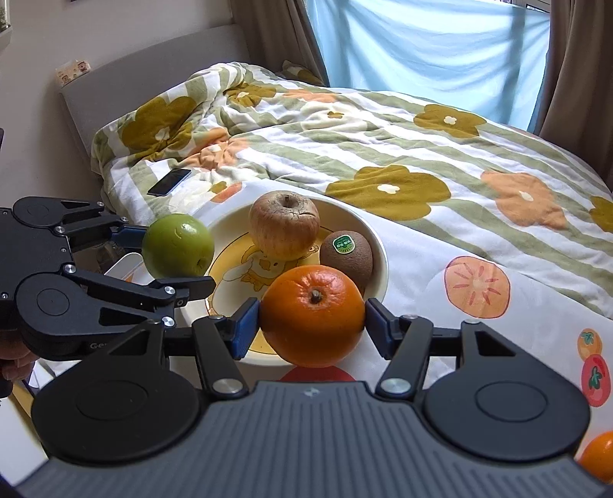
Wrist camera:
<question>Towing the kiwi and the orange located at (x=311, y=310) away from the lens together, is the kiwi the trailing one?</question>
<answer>no</answer>
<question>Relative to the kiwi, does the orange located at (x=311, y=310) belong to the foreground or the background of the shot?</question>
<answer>the foreground</answer>
